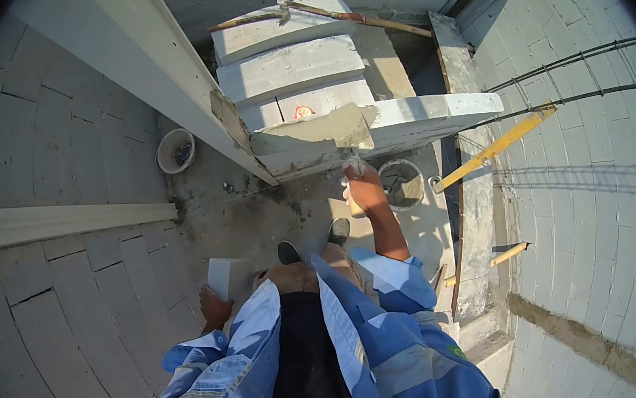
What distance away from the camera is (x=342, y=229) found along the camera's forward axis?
1355mm

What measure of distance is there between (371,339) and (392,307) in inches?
6.24

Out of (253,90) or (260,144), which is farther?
(253,90)

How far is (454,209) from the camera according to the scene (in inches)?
96.84

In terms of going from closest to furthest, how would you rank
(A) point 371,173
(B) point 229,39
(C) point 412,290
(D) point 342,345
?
(D) point 342,345, (C) point 412,290, (A) point 371,173, (B) point 229,39

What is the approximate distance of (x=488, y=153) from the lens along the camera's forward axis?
0.889 m

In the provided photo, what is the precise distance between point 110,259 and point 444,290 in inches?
73.51

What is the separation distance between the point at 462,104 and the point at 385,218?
525mm

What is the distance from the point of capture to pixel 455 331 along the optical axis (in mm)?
1371

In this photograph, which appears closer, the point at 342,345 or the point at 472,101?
the point at 342,345

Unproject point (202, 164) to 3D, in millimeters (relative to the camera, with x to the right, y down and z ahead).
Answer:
(-691, -218, 1333)

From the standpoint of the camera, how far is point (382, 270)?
0.399 m

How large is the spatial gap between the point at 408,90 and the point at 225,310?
156.8 centimetres

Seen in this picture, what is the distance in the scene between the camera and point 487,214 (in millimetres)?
1357

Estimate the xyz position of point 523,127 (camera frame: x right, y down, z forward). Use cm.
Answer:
(80.4, -30.0, 66.7)

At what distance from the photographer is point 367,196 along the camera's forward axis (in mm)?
455

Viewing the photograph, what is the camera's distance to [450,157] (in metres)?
2.457

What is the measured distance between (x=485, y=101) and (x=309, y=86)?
68.7cm

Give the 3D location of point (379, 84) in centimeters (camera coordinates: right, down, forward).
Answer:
(39.6, -74.5, 141.2)

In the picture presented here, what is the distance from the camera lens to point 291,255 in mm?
1324

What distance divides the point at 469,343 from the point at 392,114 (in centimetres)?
226.3

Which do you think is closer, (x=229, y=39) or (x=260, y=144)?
(x=260, y=144)

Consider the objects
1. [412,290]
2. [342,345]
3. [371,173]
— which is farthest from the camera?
[371,173]
